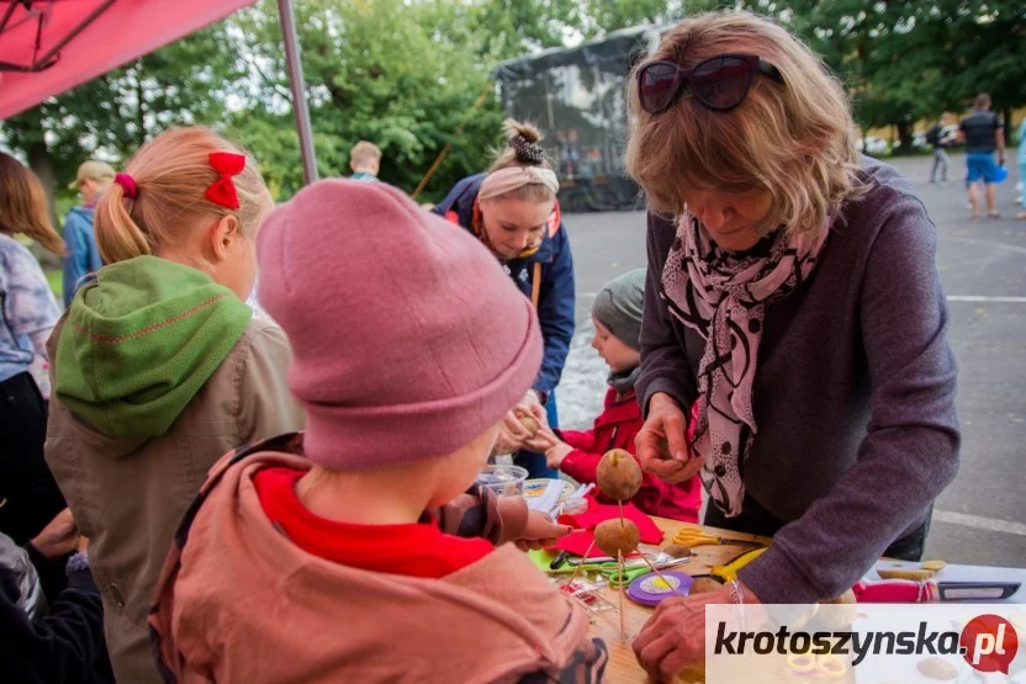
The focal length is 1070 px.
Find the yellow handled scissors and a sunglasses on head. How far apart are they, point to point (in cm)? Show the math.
Yellow handled scissors: at (707, 539), depth: about 119.4 cm
Sunglasses on head: at (702, 81), depth: about 96.6 cm
Difference across the image: about 45.8 cm
Depth difference = 119.4 - 96.6 = 22.8 cm
Straight-line distance = sqrt(difference across the image^2 + depth difference^2) = sqrt(45.8^2 + 22.8^2) = 51.2 cm
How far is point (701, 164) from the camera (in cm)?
98.4
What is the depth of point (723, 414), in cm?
113.1
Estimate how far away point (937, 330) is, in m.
0.94
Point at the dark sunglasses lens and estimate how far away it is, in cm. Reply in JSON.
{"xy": [722, 81], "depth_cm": 96.0}
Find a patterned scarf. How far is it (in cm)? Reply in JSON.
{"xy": [729, 337], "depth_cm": 111.1}
